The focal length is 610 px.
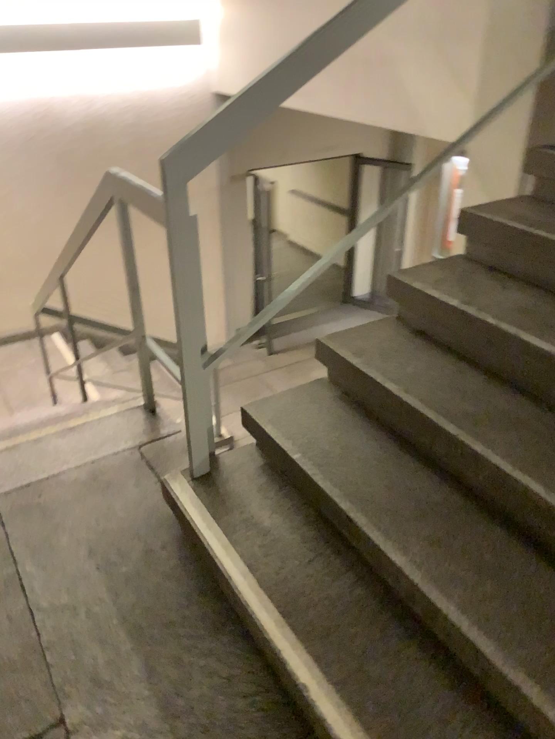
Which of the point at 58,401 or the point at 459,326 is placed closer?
the point at 459,326

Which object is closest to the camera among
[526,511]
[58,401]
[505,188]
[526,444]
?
[526,511]

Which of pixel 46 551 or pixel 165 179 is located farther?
pixel 46 551

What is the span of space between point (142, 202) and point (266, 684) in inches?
51.6

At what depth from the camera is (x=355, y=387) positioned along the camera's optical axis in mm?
1879

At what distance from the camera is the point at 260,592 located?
1483mm

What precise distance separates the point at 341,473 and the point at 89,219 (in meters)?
1.29

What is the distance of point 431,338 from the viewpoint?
1.94 meters

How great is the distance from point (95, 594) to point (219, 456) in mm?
548

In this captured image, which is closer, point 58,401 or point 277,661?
point 277,661

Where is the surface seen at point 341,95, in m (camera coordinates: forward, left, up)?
(4.42, -0.47, 1.93)

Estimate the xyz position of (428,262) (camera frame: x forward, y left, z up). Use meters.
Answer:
(2.07, -0.51, 0.34)

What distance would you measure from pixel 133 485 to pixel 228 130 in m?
1.22

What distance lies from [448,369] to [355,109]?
10.3ft

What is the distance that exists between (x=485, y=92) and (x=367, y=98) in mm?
1231

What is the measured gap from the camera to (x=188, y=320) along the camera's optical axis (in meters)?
1.71

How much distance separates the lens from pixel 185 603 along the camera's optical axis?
1647mm

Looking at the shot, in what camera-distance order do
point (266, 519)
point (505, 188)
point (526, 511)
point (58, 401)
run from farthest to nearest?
point (505, 188), point (58, 401), point (266, 519), point (526, 511)

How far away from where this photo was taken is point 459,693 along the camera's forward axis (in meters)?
1.26

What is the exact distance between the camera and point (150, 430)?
2.36 m

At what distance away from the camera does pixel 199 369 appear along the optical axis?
1755mm

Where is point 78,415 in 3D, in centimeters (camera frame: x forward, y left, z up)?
(242, 79, -22)

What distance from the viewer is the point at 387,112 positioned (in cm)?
416
